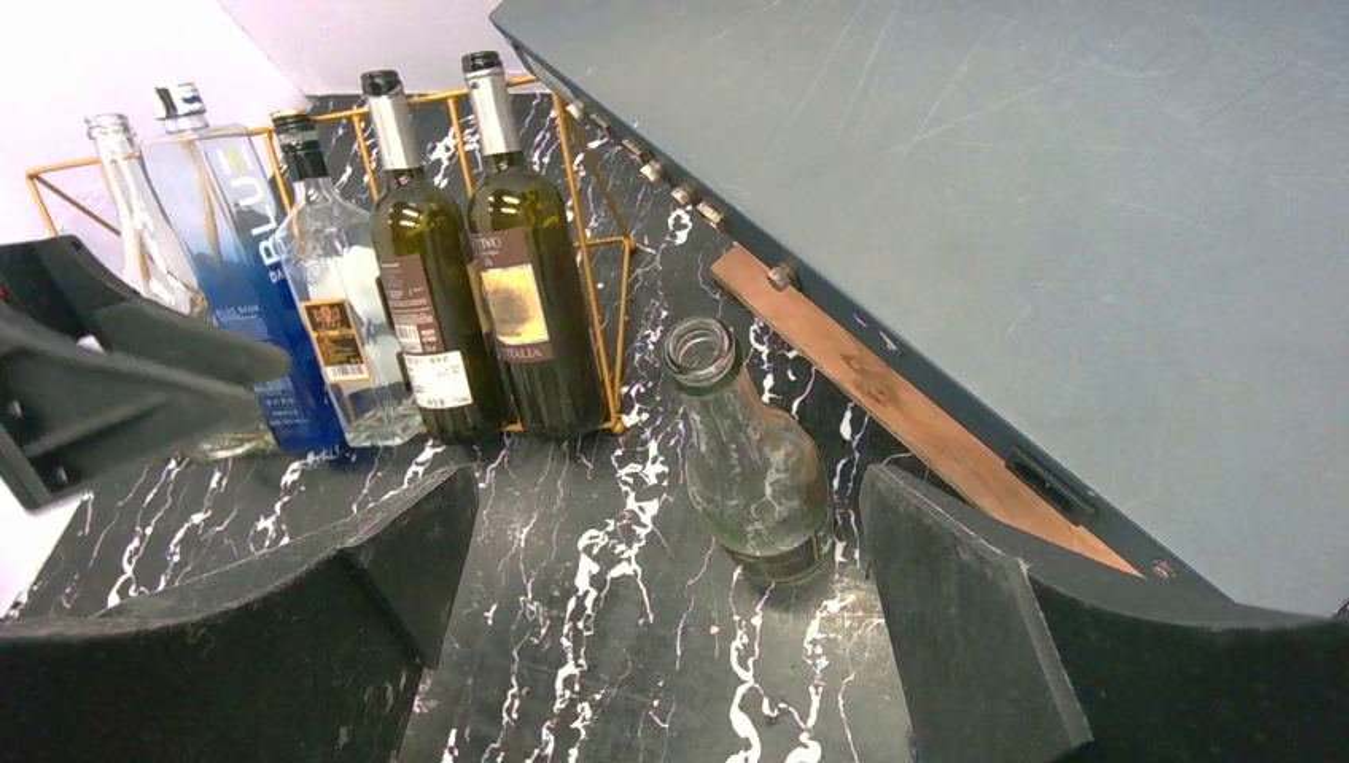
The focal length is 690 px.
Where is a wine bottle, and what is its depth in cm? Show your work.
Position in the image: (325, 250)
Opposite edges: (290, 110), (376, 444)
Size in pixels = sqrt((376 - 290)**2 + (444 - 110)**2) = 345 px
Real size ~ 27.8 cm
Distance = focal length * real size / size in pixels = 690 * 27.8 / 345 = 55.6 cm
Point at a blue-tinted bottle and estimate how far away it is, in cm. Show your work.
Position in the image: (209, 174)
Opposite edges: (168, 88), (334, 446)
Size in pixels = sqrt((334 - 168)**2 + (446 - 88)**2) = 395 px
Real size ~ 31.0 cm
Distance = focal length * real size / size in pixels = 690 * 31.0 / 395 = 54.2 cm
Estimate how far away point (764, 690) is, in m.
0.482
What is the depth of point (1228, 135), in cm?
23.6
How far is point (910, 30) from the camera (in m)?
0.292
